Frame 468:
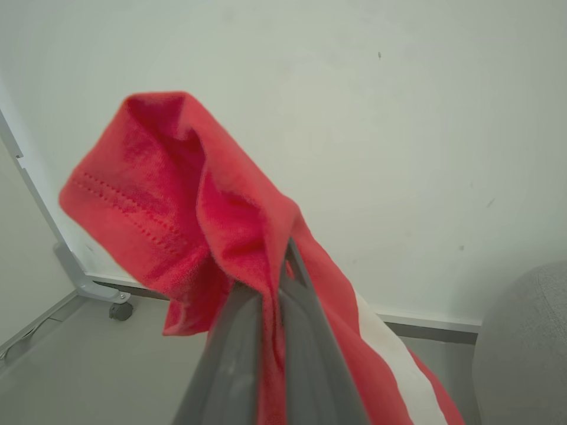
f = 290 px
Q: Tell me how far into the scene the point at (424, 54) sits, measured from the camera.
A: Looking through the camera, the point at (424, 54) is about 40.9 centimetres away.
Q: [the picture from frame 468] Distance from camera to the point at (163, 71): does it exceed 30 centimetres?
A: Yes
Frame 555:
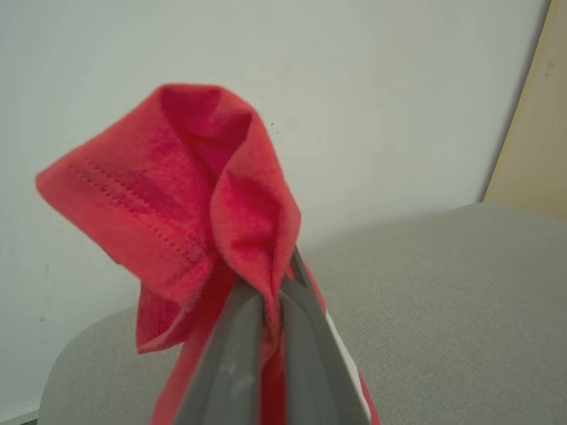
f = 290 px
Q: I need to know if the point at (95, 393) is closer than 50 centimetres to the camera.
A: Yes
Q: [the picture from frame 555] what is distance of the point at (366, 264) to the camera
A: The point at (366, 264) appears at a camera distance of 37.9 centimetres.
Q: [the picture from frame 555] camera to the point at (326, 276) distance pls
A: The distance from the camera to the point at (326, 276) is 35.3 centimetres.
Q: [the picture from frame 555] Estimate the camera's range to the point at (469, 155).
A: Seen from the camera, the point at (469, 155) lies at a depth of 68.2 centimetres.
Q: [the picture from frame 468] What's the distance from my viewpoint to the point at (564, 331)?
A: The image puts the point at (564, 331) at a depth of 27.3 centimetres.
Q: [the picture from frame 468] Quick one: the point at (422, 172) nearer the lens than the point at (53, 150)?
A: Yes
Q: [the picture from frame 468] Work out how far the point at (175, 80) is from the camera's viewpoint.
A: The camera's distance to the point at (175, 80) comes out to 55.0 centimetres.
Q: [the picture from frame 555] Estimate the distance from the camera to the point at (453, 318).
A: The z-distance from the camera to the point at (453, 318) is 29.3 centimetres.
